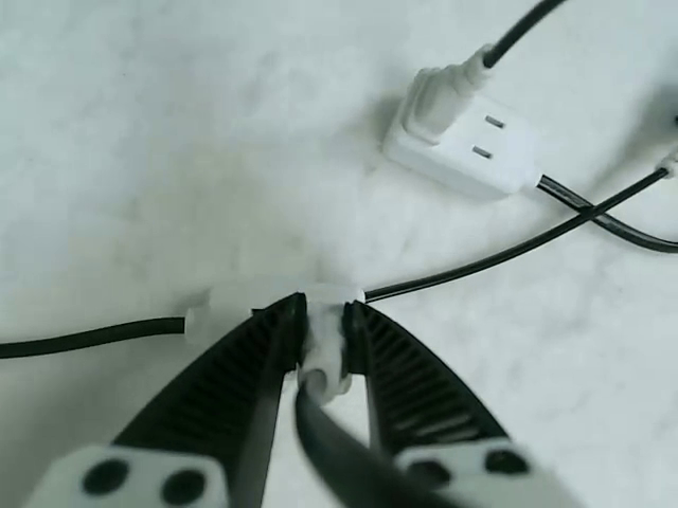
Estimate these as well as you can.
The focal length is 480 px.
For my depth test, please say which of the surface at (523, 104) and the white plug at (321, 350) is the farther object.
My answer is the surface at (523, 104).

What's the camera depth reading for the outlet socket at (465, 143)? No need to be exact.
Maybe 0.18 metres.

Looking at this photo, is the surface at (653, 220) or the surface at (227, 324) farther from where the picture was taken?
The farther one is the surface at (653, 220).

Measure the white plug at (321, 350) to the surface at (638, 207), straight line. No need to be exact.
roughly 0.15 metres

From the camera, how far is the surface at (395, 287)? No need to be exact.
Looks like 0.18 metres.

